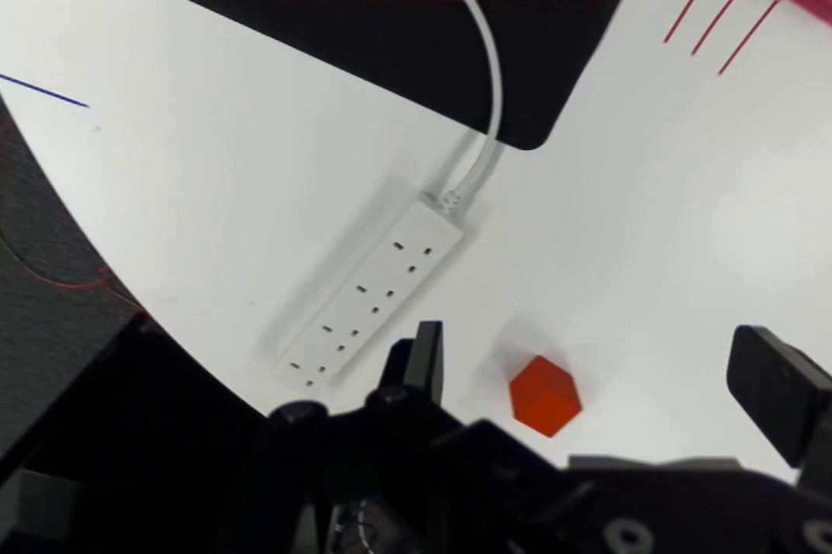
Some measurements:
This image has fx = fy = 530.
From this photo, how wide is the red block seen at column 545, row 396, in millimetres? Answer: 69 millimetres
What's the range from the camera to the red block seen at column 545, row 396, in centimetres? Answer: 50.1 centimetres
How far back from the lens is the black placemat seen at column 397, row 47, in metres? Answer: 0.387 metres
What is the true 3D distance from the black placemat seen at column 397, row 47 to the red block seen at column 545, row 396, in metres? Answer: 0.329 metres
